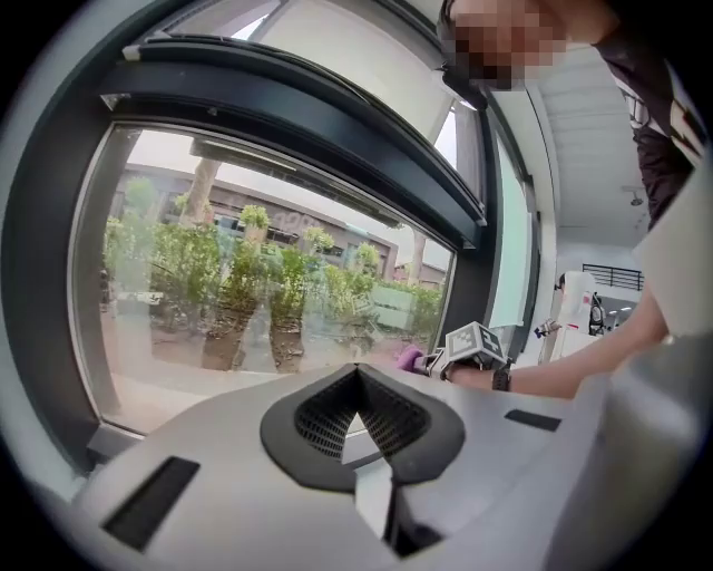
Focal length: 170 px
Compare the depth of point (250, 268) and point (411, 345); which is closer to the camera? point (250, 268)
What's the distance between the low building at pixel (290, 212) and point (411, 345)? about 0.425 m
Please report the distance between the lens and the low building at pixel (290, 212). about 0.252 m
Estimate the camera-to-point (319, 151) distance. about 0.196 m
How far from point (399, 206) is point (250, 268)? about 0.288 m
